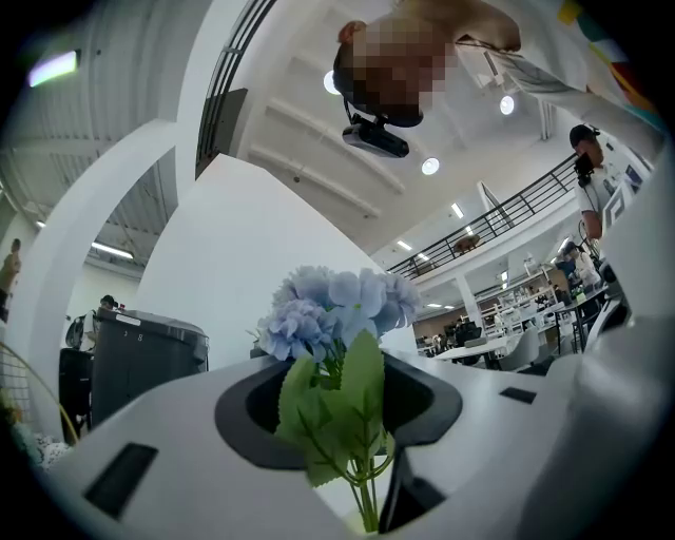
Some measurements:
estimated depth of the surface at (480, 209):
16.3 ft
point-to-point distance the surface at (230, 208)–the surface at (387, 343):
9.7 ft
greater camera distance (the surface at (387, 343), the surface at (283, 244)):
the surface at (387, 343)
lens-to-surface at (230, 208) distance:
5.5 ft
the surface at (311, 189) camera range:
17.3 ft
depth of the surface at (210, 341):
3.5 ft
